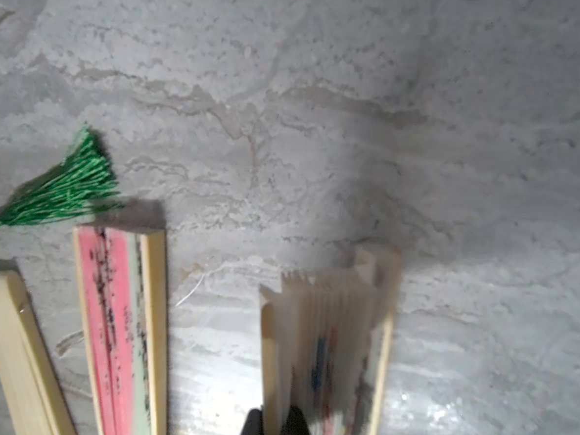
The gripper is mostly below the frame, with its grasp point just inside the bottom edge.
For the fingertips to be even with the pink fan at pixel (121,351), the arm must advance 4.3 cm.
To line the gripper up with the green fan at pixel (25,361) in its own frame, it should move 12.7 cm left and 3.3 cm down.
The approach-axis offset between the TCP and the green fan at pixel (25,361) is 5.7 cm.
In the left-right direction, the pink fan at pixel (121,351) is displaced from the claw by 6.9 cm left.
